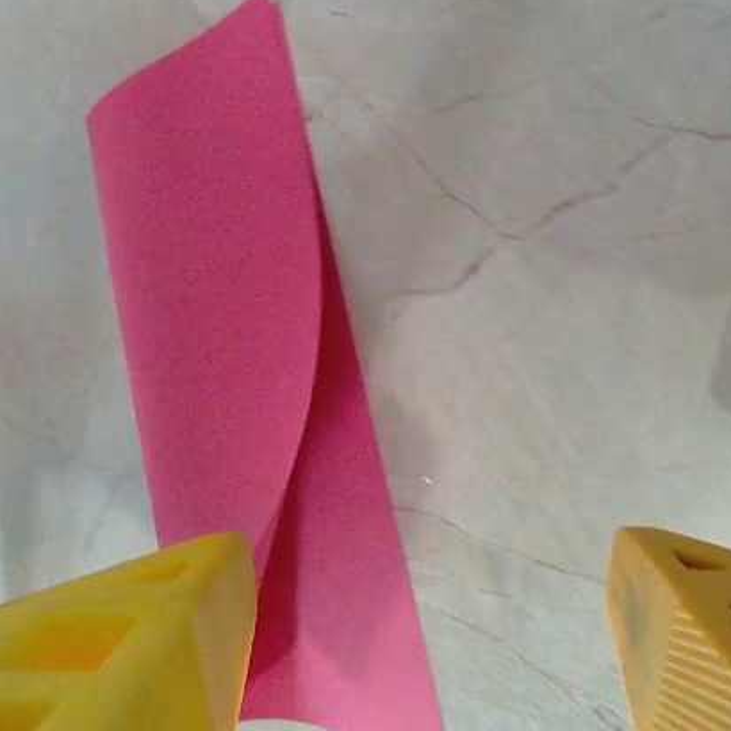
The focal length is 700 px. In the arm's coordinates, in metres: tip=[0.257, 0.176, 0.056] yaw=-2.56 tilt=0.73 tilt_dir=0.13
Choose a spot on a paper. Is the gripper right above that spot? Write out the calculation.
Paper: pixel (254, 418)
Spot straight below the gripper: (588, 463)
Offset right in the picture ≈ -0.097 m
Offset up in the picture ≈ -0.011 m, ignoring height (the point only appears above the landing spot because of the viewpoint)
Picture right, in the arm's axes = (cos(yaw), sin(yaw)) = (cos(-2.56), sin(-2.56)) = (-0.836, -0.549)
Picture up, in the arm's axes = (-sin(yaw), cos(yaw)) = (0.549, -0.836)
Move = offset right × picture right + offset up × picture up = -0.097 × (-0.836, -0.549) + (-0.011) × (0.549, -0.836) = (0.075, 0.062) m
Target = tip + move = (0.257, 0.176) + (0.075, 0.062) = (0.332, 0.238) m
Distance to move = √(0.075² + 0.062²) = 0.097 m
Lined up (within 0.02 m)? 0.097 ≥ 0.02, so no
